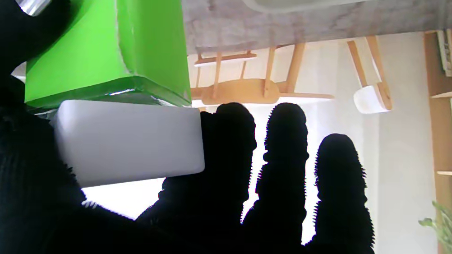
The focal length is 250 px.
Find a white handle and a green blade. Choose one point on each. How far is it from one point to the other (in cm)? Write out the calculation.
White handle: pixel (130, 145), depth ≈ 8.2 cm
Green blade: pixel (107, 23), depth ≈ 9.6 cm
Difference in the image plane ≈ 4.8 cm
Depth difference = 9.6 - 8.2 = 1.4 cm
Distance = sqrt(difference in the image plane^2 + depth difference^2) = sqrt(4.8^2 + 1.4^2) = 5.0 cm
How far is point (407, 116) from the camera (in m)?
0.371
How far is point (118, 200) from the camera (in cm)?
59.1
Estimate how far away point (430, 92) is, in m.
0.367
